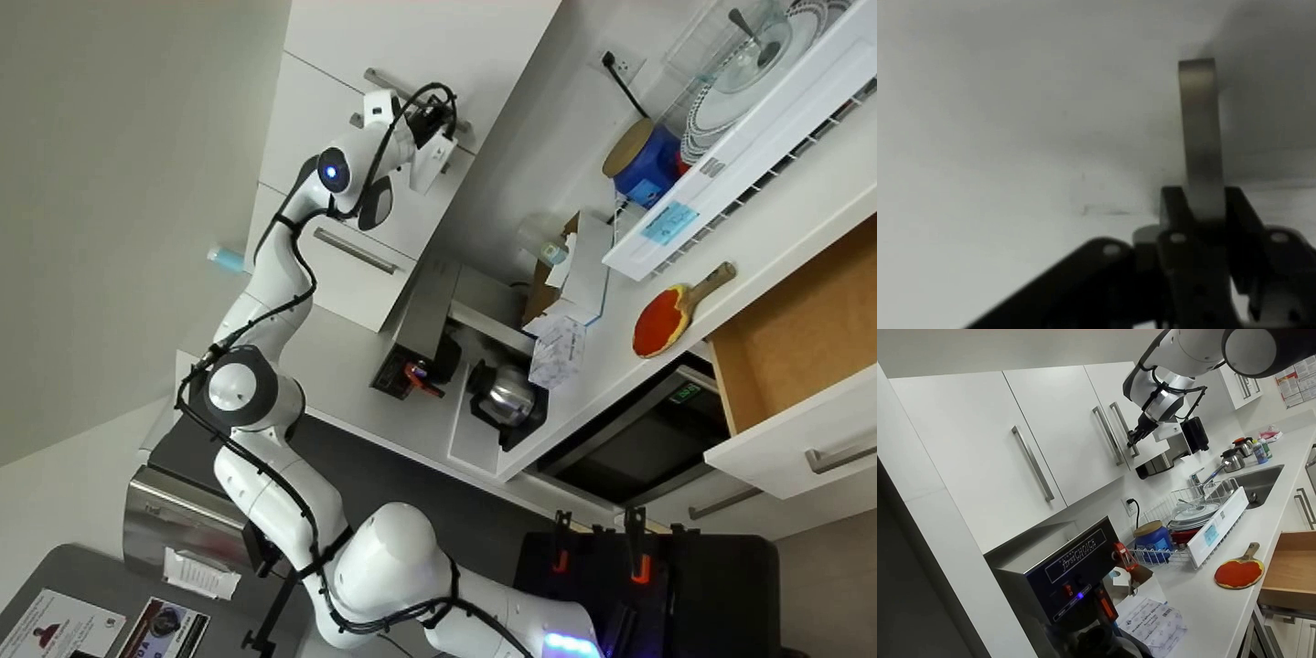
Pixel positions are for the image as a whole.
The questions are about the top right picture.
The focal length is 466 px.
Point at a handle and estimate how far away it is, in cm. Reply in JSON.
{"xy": [1202, 132], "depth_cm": 14.9}
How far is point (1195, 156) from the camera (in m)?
0.149
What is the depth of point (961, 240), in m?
0.203
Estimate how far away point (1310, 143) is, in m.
0.179
